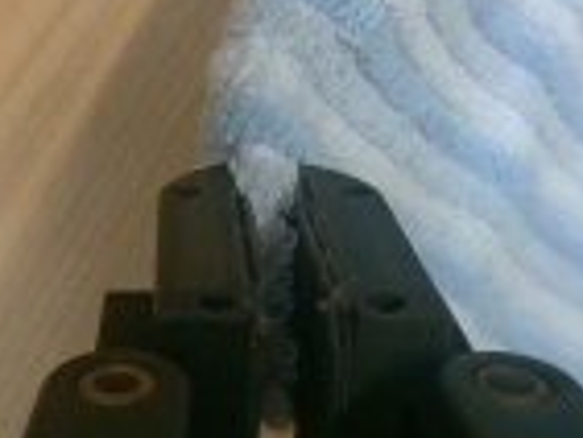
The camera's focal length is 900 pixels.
Please verify whether the lens is less than 1.8 inches from the spot at (390, 307).
A: No
B: Yes
A
Find the depth of the spot at (84, 113).
A: 1.0 inches
B: 3.7 inches
C: 2.0 inches
D: 7.2 inches
D
Give me the direct distance from the spot at (390, 307) to the spot at (365, 328).
0.2 inches
What is the direct line distance between the spot at (188, 10) and the spot at (138, 245)?
A: 1.2 inches
B: 2.0 inches
B
Which one's nearer, the spot at (188, 10) or the spot at (365, 328)?
A: the spot at (365, 328)
B: the spot at (188, 10)
A
